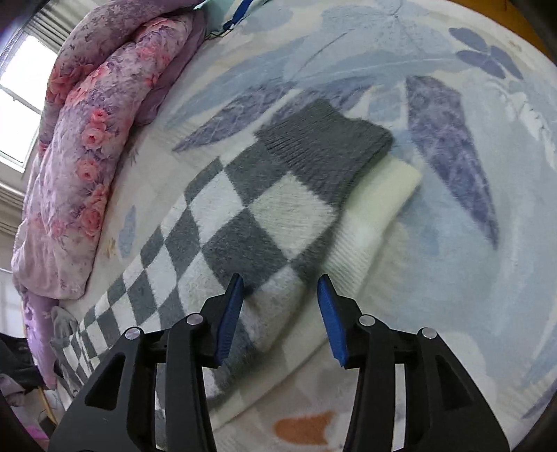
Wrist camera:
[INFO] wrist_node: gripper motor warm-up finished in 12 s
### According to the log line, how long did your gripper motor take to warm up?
The warm-up took 12 s.

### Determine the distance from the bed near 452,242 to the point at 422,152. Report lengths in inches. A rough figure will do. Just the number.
3

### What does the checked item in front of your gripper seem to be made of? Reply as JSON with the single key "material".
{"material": "fabric"}

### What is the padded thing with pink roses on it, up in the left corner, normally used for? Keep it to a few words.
Resting your head on

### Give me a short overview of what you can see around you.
A folded cloth with a dark grey and pale check pattern lies on a light sheet printed with blue-grey leaf shapes, with a cream layer showing beneath it. A pink floral cushion or pillow is at the upper left. The dark fingers of my gripper reach in from the bottom edge.

